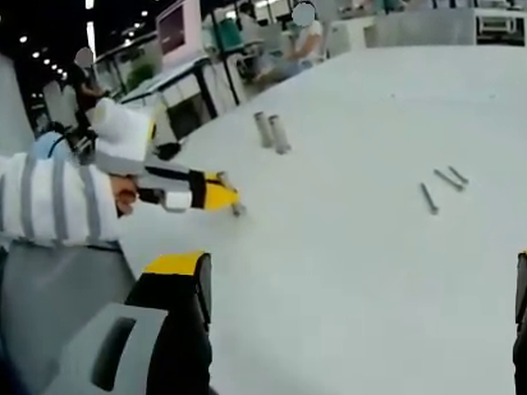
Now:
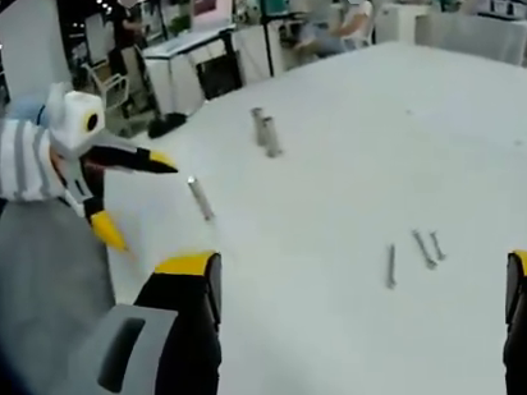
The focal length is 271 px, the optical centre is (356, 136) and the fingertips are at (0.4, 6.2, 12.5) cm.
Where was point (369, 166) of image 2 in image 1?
[373, 138]
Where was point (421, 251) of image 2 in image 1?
[447, 181]
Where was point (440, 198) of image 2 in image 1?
[445, 144]
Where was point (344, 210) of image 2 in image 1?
[367, 171]
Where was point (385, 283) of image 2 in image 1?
[427, 210]
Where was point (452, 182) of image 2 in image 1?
[449, 132]
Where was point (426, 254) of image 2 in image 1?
[452, 182]
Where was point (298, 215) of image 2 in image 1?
[327, 186]
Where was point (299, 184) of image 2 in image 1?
[318, 165]
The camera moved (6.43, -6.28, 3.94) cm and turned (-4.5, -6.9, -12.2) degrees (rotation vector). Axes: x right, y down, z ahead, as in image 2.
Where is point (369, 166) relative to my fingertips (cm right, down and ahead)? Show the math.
In image 1: (373, 138)
Lens distortion: small
Corrected for the turn = (373, 138) rotated by (4.5, 6.9, 12.2) degrees = (407, 124)
Disparity in y = 124 - 166 = -42 px
Pixels from centre = 124 - 136 = -12 px
Depth = (focal length * move down - pixels from centre * move ahead) / disparity = (271 * (-6.28) - (-12) * 3.94) / (-42) = (-1701.88 - (-47.28)) / (-42) = -1654.6 / (-42) = 39.4 cm
Right of the camera: about 1.9 cm
Down from the camera: about 4.5 cm
Offset = (right, down, depth) - fingertips = (1.9, 4.5, 39.4) - (0.4, 6.2, 12.5) = (1.5, -1.7, 26.9) cm
Would the fingertips close on that exact spot? no
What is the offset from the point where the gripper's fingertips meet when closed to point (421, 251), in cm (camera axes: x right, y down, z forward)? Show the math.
In image 1: (447, 181)
Lens distortion: too large to triangulate
Depth: about 25.7 cm
Right of the camera: about 6.8 cm
Down from the camera: about 12.0 cm
Offset = (right, down, depth) - fingertips = (6.8, 12.0, 25.7) - (0.4, 6.2, 12.5) = (6.4, 5.8, 13.2) cm
Would the fingertips close on that exact spot? no
